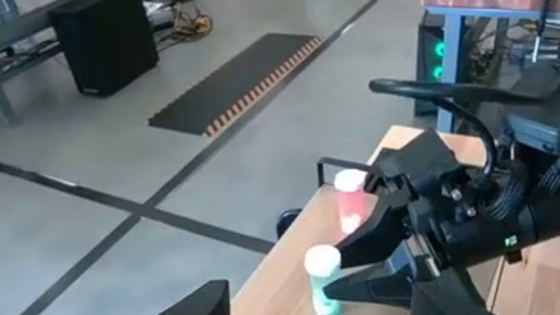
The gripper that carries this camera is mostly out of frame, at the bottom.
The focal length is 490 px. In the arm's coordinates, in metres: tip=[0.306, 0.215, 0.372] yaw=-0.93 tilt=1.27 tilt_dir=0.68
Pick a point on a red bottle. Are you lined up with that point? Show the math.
Red bottle: pixel (350, 203)
Where the gripper would land, going straight down: below the image
Offset right in the image ~ 0.026 m
Offset up in the image ~ 0.305 m
Image right, in the arm's axes = (cos(yaw), sin(yaw)) = (cos(-0.93), sin(-0.93)) = (0.598, -0.802)
Image up, in the arm's axes = (-sin(yaw), cos(yaw)) = (0.802, 0.598)
Move = offset right * image right + offset up * image up = 0.026 * (0.598, -0.802) + 0.305 * (0.802, 0.598) = (0.260, 0.162) m
New position = tip + move = (0.306, 0.215) + (0.260, 0.162) = (0.566, 0.377) m
Distance to move = sqrt(0.260**2 + 0.162**2) = 0.306 m
Lined up (within 0.02 m)? 0.306 >= 0.02, so no
